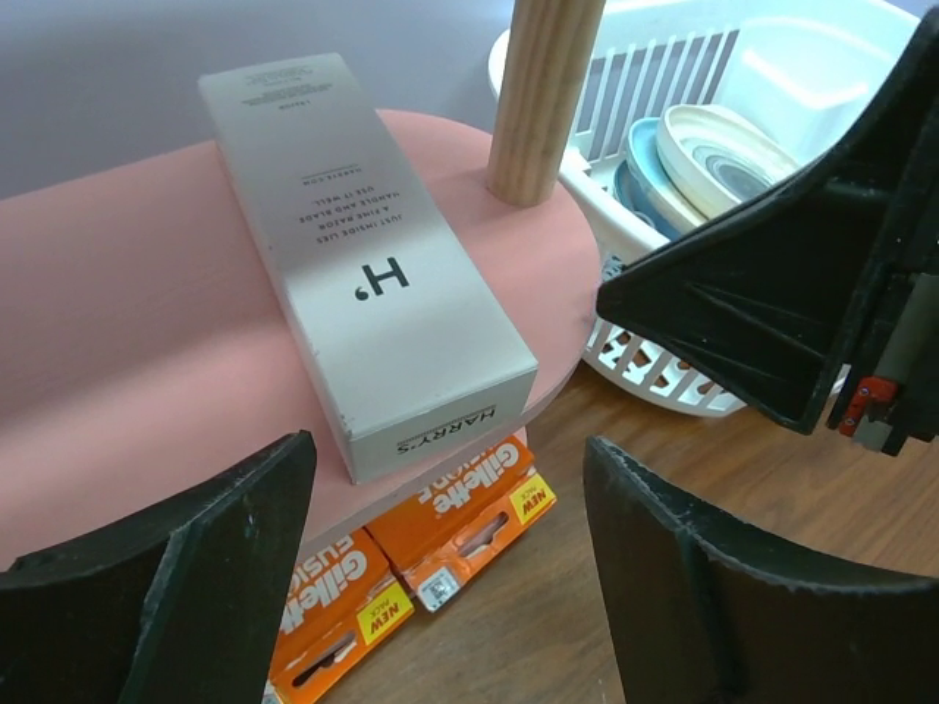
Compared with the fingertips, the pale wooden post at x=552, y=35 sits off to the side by 1.3 inches right.
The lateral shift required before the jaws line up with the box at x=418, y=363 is 0.3 inches left.
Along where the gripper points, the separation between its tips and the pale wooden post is 4.7 inches.
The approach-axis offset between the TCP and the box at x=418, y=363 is 0.8 inches.
